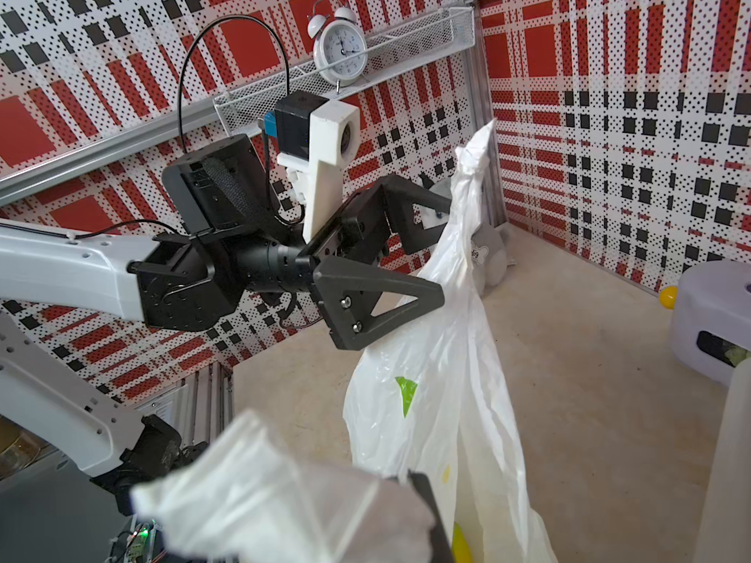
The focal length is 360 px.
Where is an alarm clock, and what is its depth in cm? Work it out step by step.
Pixel: (338, 46)
Endpoints: (313, 56), (365, 39)
Apparent span = sqrt((365 - 313)^2 + (56 - 39)^2) = 55 px
Physical span: about 8.5 cm
Depth = focal length * physical span / apparent span = 360 * 8.5 / 55 = 55.6 cm
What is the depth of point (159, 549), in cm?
48.4
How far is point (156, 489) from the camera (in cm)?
7.1
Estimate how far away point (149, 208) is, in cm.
63.3
